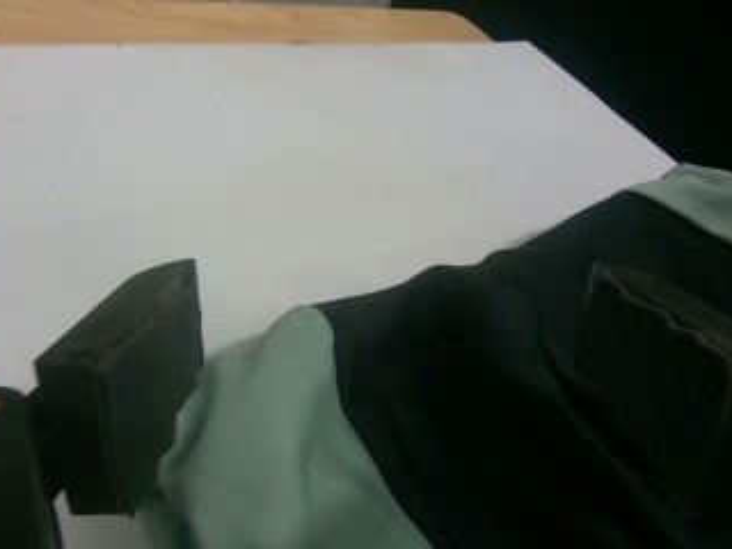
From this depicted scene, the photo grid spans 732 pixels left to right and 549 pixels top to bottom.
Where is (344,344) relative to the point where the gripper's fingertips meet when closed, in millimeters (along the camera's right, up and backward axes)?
(-14, -19, -67)

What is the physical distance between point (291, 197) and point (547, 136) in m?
0.240

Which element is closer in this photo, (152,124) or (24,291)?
(24,291)

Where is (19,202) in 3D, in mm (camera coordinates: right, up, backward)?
(-141, 29, -194)

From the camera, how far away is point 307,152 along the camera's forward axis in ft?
0.916

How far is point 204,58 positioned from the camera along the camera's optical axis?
304 millimetres

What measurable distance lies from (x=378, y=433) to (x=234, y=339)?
0.214ft

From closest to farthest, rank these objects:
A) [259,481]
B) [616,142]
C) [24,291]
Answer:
[259,481] < [24,291] < [616,142]

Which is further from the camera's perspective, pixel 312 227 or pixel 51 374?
pixel 312 227

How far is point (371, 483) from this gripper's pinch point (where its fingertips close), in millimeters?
78

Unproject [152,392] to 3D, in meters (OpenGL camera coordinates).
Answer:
(-0.033, -0.018, -0.075)

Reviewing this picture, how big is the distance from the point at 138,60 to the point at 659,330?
0.301 metres

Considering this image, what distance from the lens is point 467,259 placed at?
0.878 feet

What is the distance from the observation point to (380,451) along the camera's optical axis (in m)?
0.167

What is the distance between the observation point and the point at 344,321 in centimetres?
18.4

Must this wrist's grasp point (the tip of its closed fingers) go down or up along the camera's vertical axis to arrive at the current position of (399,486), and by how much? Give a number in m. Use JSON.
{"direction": "down", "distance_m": 0.062}

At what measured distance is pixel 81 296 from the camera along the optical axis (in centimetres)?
17.9

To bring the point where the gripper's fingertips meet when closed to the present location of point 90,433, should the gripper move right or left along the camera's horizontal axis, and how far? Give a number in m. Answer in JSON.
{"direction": "left", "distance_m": 0.042}

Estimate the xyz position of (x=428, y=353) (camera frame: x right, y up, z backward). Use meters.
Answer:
(0.023, -0.030, -0.187)

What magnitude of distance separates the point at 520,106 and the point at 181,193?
0.298 metres

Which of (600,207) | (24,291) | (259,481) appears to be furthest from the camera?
(600,207)

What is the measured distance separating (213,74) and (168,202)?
0.384 ft

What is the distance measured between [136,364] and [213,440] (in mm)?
83

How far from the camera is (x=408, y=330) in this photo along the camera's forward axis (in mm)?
191

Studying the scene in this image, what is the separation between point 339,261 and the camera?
0.234m

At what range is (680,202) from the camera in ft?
0.852

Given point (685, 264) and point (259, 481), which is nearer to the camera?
point (259, 481)
